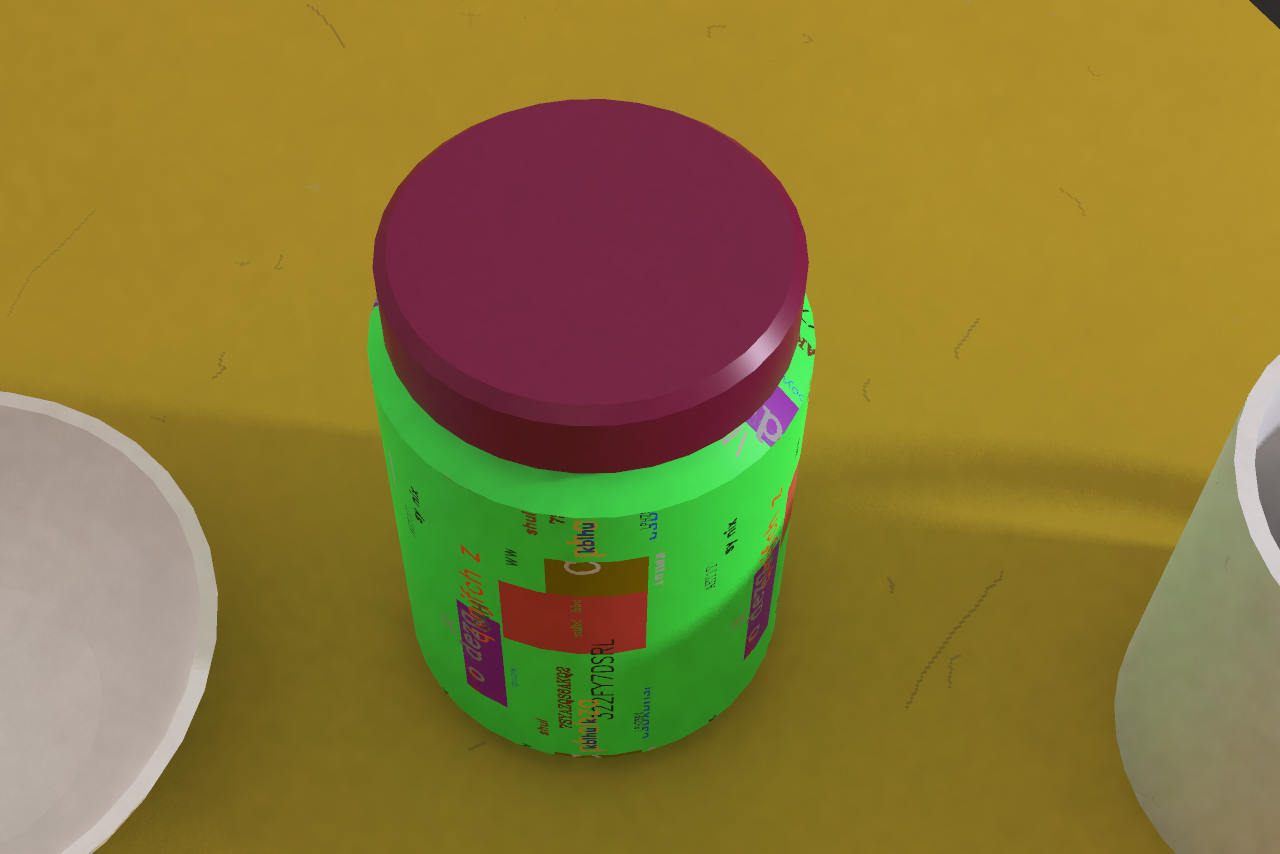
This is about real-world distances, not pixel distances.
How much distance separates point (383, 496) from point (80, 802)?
8.2 centimetres

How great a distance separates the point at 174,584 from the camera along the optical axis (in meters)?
0.311

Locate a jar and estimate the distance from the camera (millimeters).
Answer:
(592,417), 236 millimeters

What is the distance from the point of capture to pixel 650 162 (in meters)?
0.262

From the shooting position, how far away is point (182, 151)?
1.324 ft

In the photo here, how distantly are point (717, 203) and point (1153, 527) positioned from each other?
0.448 ft

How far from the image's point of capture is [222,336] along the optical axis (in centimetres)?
37.2

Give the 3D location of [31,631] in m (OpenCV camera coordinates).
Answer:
(-0.111, 0.037, 0.325)

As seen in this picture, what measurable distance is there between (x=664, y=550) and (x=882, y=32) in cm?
21.3

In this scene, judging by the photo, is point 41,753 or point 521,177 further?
point 41,753

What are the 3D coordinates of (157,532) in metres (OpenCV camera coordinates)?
(-0.085, 0.019, 0.315)

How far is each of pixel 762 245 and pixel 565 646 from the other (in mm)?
72

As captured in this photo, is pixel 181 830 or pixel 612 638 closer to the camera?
pixel 612 638

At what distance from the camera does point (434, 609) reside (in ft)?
0.961

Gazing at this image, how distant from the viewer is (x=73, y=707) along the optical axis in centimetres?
31.6

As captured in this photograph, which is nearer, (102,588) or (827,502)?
(102,588)

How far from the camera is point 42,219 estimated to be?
391 mm

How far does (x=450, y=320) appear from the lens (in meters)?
0.244
